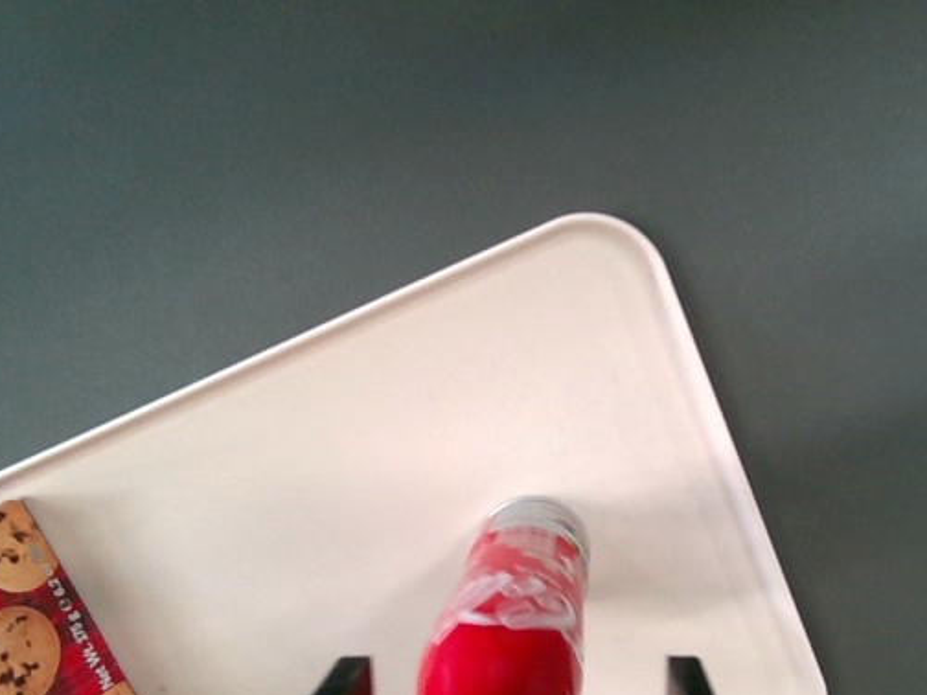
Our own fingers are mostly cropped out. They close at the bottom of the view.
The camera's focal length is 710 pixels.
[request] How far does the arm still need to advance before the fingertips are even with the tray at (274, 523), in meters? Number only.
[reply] 0.170
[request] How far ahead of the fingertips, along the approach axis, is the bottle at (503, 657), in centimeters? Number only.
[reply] 1.7
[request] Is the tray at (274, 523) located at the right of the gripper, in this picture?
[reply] no
